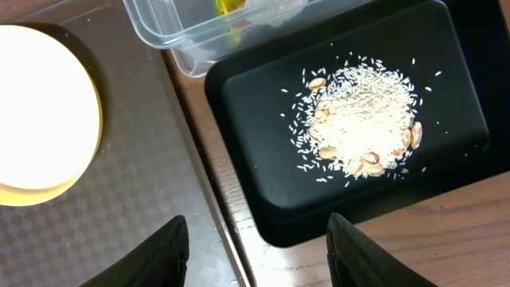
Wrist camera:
Question: Fingertips to the yellow plate @ (50, 104): how far in metres?
Answer: about 0.299 m

Question: How far do you have to raise or lower the gripper, in its own frame, to point straight at the black tray @ (394, 31) in metres?
Answer: 0.065 m up

Question: how far ahead along the gripper direction is the black tray @ (394, 31)
Measure in metres.
Answer: about 0.218 m

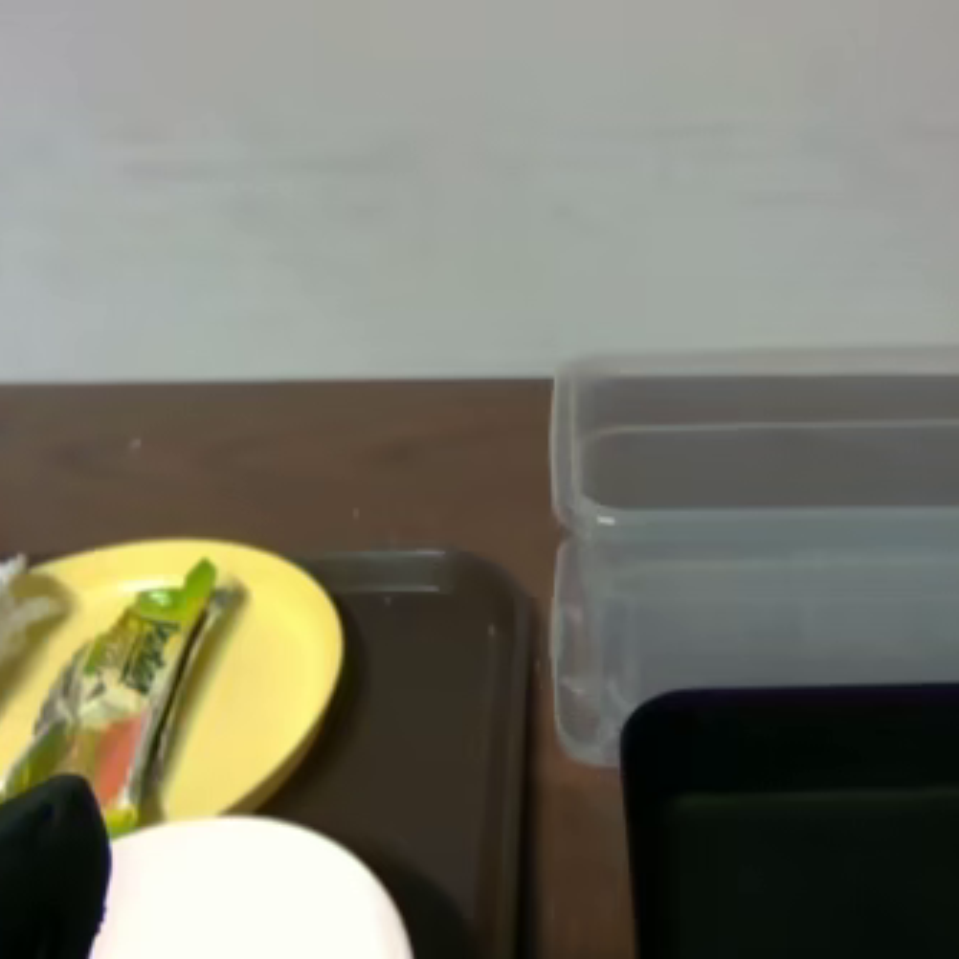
Question: Fingertips to the green packet @ (104, 719): how far in metres?
Answer: about 0.305 m

Question: how far ahead along the gripper direction is the yellow plate @ (262, 676)
Measure in metres.
Answer: about 0.237 m

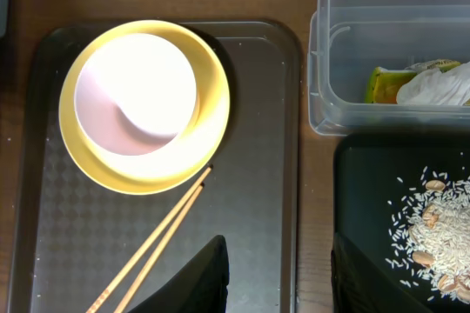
Question: Fingertips to the yellow plate @ (198, 147): how far in metres?
Answer: about 0.225 m

Question: how far ahead along the gripper direction is the black tray @ (86, 224)
Measure in metres.
Answer: about 0.176 m

